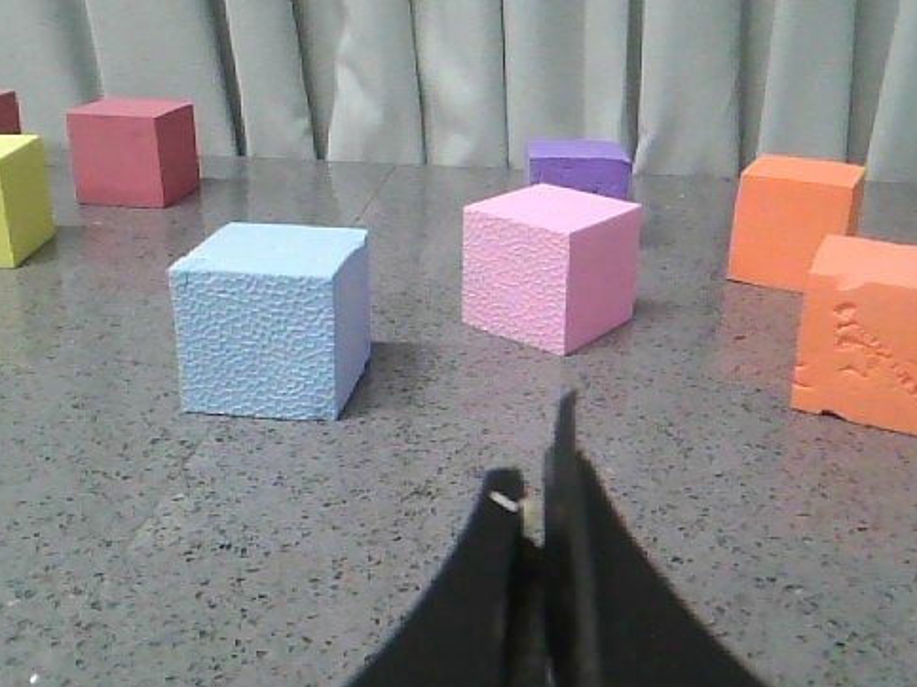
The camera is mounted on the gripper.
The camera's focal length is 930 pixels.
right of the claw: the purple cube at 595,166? yes
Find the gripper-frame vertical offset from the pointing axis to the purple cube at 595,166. down by 57 mm
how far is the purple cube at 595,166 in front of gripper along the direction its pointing approx. 436 mm
